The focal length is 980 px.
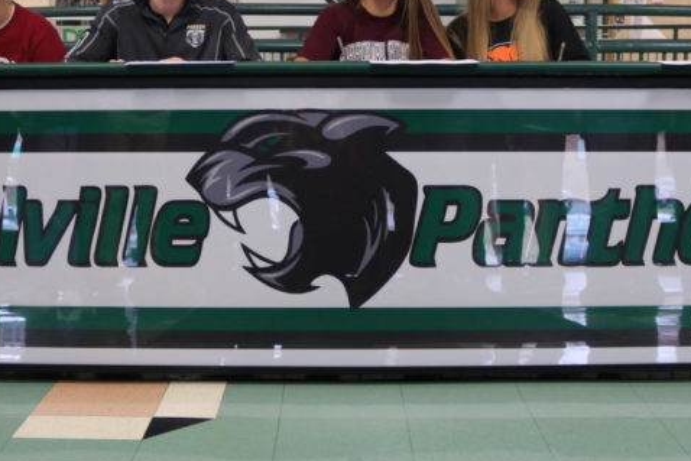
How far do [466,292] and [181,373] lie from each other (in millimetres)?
850

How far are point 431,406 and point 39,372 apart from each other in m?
1.13

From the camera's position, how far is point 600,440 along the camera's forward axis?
97.9 inches

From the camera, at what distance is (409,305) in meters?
2.83

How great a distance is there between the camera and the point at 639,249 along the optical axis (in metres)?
2.85

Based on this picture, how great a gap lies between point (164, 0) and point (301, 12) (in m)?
2.28

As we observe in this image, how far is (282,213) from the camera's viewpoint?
2.80 meters

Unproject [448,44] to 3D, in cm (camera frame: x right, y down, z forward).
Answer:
(34, -61, 320)

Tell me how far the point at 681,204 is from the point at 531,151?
46 cm

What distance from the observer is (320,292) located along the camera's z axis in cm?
282

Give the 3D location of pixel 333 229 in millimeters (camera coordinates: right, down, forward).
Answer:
(-36, -5, 2802)

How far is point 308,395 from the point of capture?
9.11 ft

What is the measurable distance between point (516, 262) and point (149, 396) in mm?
1098

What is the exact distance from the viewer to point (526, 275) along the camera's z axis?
284 centimetres

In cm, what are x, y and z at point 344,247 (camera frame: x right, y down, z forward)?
(0, 5, 281)

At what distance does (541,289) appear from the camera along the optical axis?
2.84 meters

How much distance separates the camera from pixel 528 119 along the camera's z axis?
281 cm

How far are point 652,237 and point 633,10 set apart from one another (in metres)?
2.65
